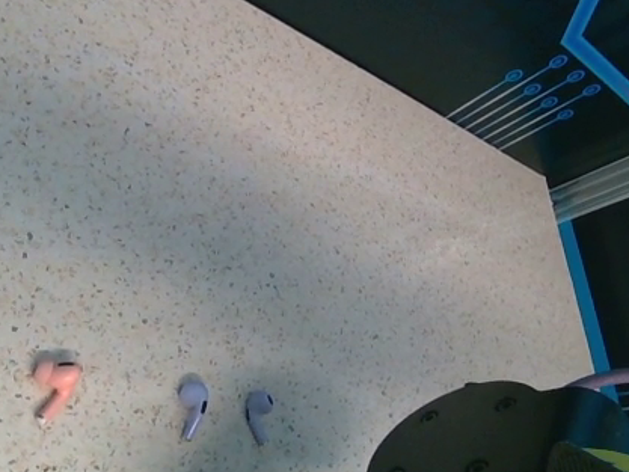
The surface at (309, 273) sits 17.6 inches from the camera.
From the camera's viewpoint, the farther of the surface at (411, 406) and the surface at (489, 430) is the surface at (411, 406).
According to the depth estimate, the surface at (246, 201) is 16.8 inches from the camera.
